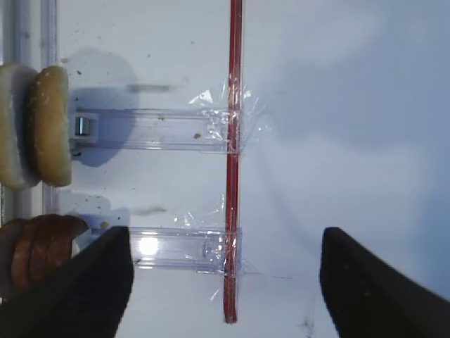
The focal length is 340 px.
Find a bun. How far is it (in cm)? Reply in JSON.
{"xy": [17, 172], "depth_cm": 22.3}
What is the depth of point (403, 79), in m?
0.293
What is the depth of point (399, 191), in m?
0.298
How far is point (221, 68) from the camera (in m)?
0.301
